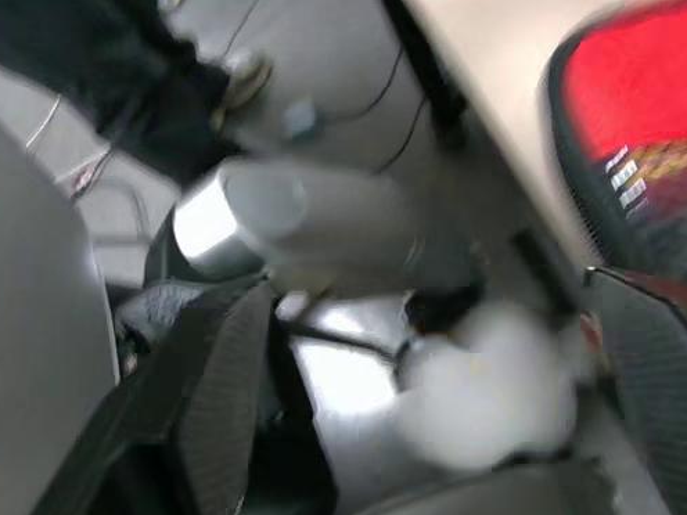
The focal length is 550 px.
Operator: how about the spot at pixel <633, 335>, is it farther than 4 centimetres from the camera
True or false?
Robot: true
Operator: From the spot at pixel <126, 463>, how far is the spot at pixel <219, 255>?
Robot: 27.2 centimetres
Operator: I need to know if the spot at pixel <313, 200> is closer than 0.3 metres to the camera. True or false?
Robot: false
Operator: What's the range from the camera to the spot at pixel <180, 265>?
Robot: 32.7 centimetres
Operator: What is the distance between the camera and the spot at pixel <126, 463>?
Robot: 6.1 centimetres
